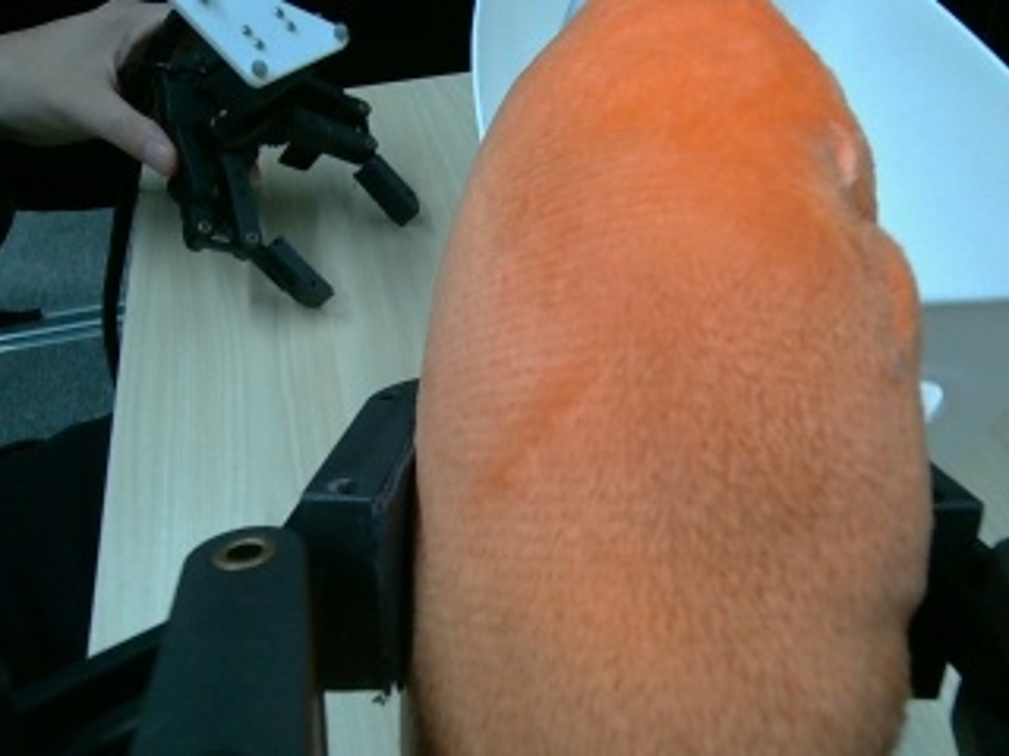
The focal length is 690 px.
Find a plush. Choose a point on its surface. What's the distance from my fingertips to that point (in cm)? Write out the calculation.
Where the fingertips would meet: pixel (592, 417), depth ≈ 11.2 cm
Plush: pixel (670, 559), depth ≈ 5.9 cm
Ahead = object depth − fingertip depth = 5.9 − 11.2 = -5.3 cm
Right of the fingertips ≈ 0.3 cm
Down from the fingertips ≈ 0.9 cm
Distance = √(ahead² + right² + down²) = √((-5.3)² + 0.3² + 0.9²) = 5.4 cm
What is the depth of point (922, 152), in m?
0.294
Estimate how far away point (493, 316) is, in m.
0.072
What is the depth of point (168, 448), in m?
0.316
